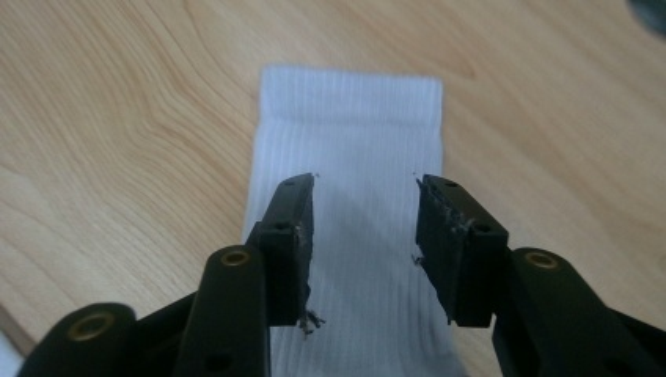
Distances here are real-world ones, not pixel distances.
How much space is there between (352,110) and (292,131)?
0.083 feet

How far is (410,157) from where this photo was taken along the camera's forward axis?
5.25 inches

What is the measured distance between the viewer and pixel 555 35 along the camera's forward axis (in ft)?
0.50

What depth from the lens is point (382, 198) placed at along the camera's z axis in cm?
11.2

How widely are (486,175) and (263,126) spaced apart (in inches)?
3.52

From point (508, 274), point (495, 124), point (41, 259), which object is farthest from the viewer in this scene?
point (495, 124)

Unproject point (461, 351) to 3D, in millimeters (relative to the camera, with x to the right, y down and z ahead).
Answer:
(44, 56, 117)

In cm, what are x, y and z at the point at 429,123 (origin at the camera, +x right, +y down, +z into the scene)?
(3.9, -2.6, 13.8)

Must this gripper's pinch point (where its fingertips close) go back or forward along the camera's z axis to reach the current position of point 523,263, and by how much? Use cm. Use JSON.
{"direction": "back", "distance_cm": 4.5}

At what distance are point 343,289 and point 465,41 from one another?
0.12m

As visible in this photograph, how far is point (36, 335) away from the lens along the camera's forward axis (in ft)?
0.36

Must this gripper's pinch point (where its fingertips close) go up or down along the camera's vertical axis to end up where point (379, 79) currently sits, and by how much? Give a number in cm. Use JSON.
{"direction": "up", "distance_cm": 5.2}

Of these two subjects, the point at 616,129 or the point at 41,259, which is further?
the point at 616,129

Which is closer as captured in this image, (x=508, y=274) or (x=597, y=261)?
(x=508, y=274)

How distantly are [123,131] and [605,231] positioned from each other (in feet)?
0.62

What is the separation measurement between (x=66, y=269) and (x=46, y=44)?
91 millimetres

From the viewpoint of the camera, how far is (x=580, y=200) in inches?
5.26

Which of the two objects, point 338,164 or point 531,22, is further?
point 531,22

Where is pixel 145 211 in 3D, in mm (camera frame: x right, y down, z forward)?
(-68, 8, 123)

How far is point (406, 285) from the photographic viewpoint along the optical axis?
0.333ft

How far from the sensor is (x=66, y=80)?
13.4 cm

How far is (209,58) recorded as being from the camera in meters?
0.14

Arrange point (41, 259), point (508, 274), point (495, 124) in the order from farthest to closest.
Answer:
point (495, 124), point (41, 259), point (508, 274)

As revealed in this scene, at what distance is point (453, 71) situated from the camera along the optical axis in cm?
14.5

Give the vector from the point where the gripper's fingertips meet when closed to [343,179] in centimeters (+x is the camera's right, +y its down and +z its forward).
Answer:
(-0.5, -0.9, 0.7)

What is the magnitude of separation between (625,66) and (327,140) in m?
0.14

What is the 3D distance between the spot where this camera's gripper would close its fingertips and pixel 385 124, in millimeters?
42
